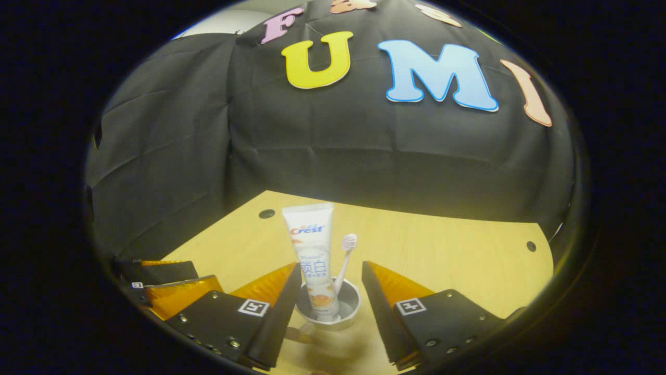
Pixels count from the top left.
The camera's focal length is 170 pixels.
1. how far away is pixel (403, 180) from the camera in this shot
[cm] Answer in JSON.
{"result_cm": 49.2}
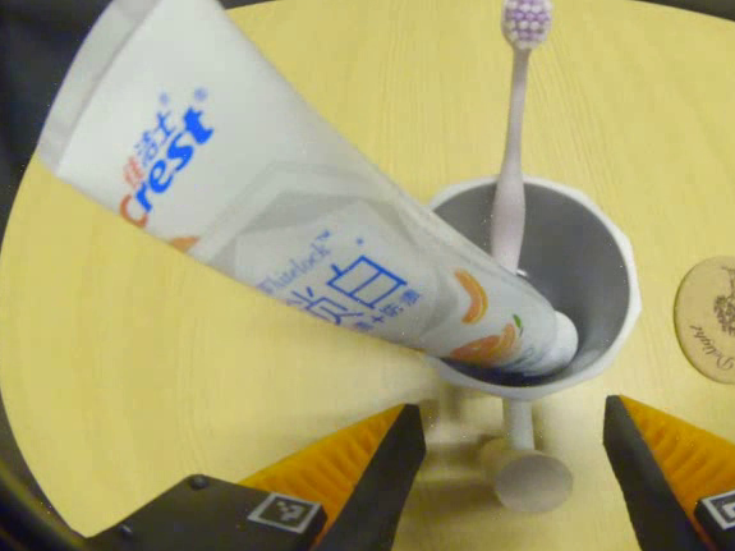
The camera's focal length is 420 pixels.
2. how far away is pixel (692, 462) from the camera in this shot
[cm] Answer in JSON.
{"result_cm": 7.5}
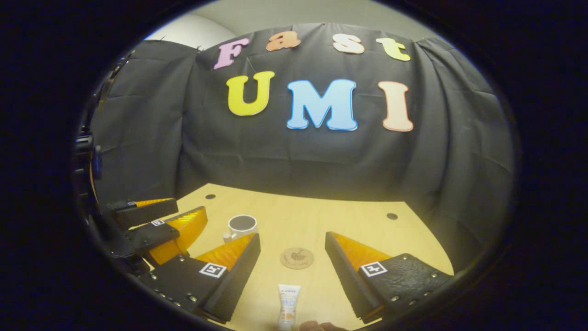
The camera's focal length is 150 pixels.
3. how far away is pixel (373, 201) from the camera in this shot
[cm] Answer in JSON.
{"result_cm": 69.1}
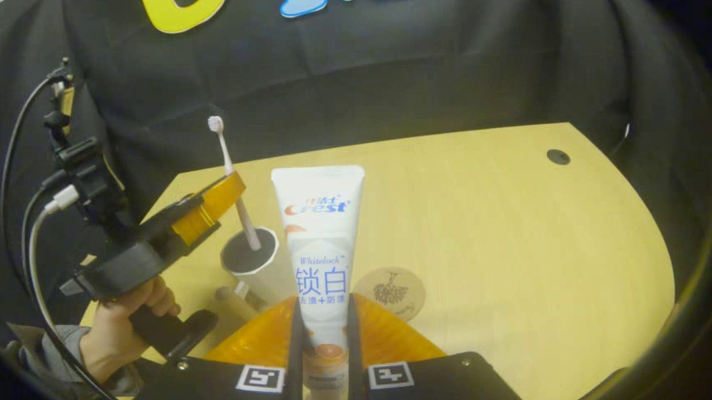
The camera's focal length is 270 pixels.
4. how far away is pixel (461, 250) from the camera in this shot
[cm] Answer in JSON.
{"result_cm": 35.1}
